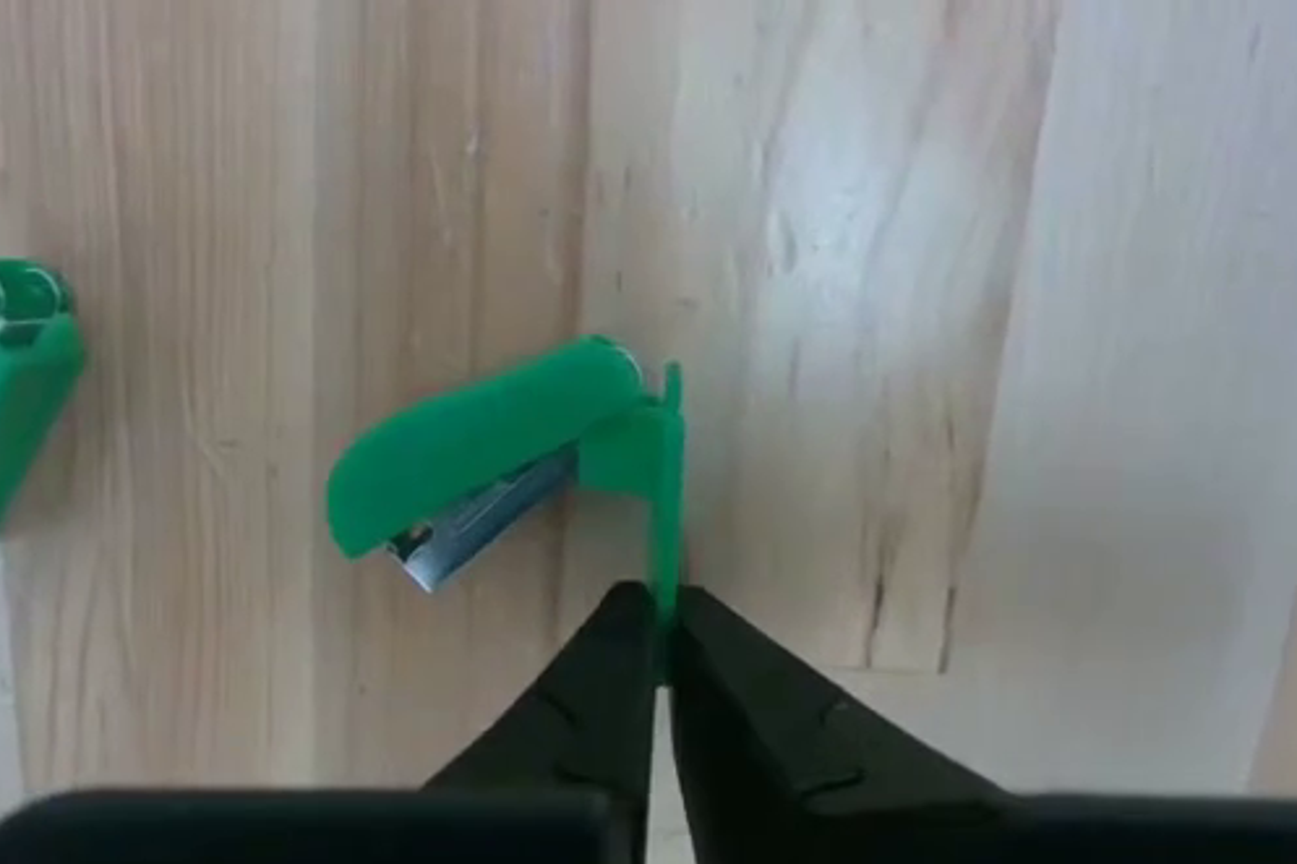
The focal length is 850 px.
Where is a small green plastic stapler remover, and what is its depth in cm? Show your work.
Location: (554, 426)
Opposite edges: (358, 440), (678, 486)
Span in the image = √((678 − 358)² + (486 − 440)²) = 323 px
True span ≈ 3.9 cm
Depth = focal length × true span ÷ span in the image = 850 × 3.9 ÷ 323 = 10.3 cm
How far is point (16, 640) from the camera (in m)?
0.12
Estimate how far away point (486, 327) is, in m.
0.11
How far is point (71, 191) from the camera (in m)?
0.11
